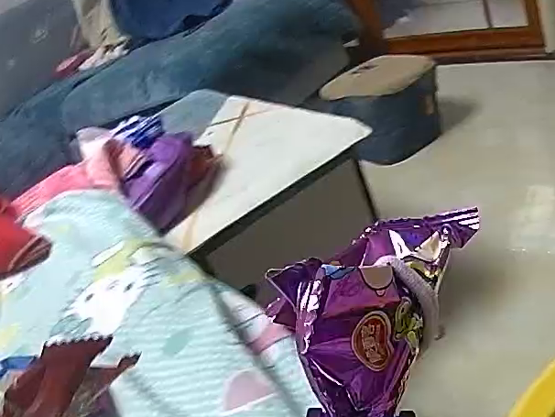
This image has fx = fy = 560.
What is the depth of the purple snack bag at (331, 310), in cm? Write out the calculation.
Physical size ~ 3.3 cm
Endpoints: (278, 290), (423, 345)
Size in the image = sqrt((423 - 278)**2 + (345 - 290)**2) = 155 px
Depth = focal length * physical size / size in the image = 560 * 3.3 / 155 = 11.9 cm
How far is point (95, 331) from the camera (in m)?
0.37
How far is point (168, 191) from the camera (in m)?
0.76
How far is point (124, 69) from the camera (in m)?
1.77
